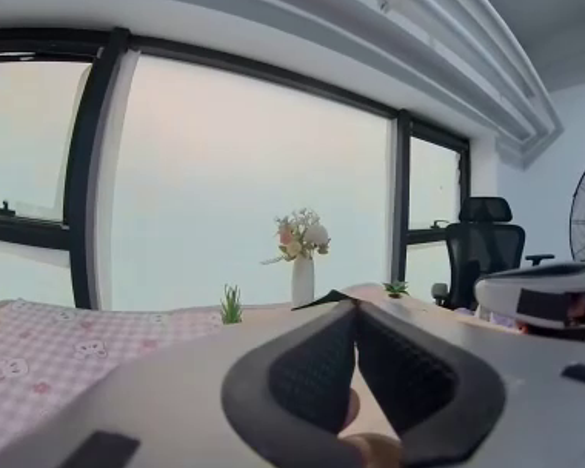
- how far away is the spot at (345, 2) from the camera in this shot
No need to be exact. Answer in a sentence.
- The camera is 0.7 m from the spot at (345, 2).
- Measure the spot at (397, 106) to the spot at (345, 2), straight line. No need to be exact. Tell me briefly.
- Around 0.8 m.
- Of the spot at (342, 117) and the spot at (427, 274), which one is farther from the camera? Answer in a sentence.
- The spot at (427, 274) is the more distant one.
